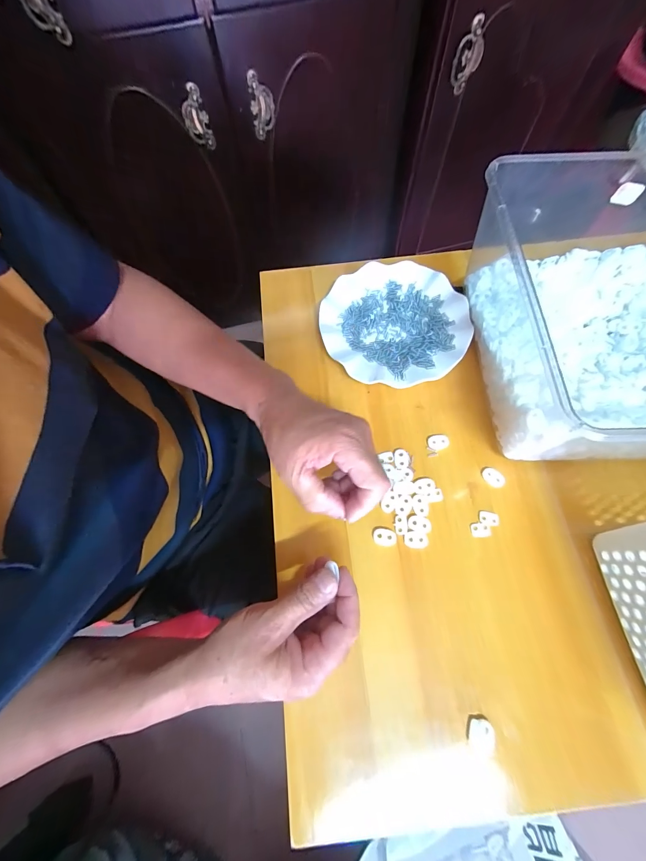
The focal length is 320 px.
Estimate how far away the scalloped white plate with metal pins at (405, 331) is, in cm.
41.0
